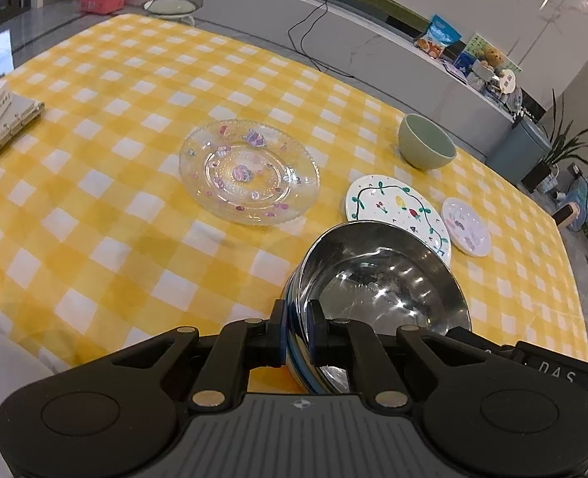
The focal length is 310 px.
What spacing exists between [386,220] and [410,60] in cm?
149.0

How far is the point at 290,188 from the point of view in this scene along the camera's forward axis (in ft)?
1.09

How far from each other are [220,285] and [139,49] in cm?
43.6

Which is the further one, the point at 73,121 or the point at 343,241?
the point at 73,121

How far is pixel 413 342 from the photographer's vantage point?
0.278ft

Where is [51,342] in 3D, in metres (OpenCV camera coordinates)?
(-0.182, 0.078, 0.171)

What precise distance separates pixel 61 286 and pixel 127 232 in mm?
77

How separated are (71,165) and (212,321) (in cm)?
21.7

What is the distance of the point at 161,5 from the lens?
3.353 ft

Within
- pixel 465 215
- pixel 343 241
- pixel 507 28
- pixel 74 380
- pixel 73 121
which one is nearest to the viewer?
pixel 74 380

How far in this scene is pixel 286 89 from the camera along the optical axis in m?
0.45

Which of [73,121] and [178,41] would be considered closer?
[73,121]

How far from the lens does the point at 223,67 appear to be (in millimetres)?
436

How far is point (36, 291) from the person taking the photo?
0.18 metres

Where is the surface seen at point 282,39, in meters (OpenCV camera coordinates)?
(-0.067, -1.106, 1.481)

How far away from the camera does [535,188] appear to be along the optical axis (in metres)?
1.77

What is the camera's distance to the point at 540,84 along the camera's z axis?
135.2 centimetres

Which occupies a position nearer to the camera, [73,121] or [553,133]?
[73,121]

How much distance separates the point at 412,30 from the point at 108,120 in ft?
6.04

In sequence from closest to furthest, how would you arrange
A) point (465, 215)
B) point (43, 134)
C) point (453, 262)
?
point (43, 134) → point (453, 262) → point (465, 215)

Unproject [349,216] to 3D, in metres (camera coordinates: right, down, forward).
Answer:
(0.057, -0.023, 0.319)

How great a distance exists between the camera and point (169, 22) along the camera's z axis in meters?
0.49

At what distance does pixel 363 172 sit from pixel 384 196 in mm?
44
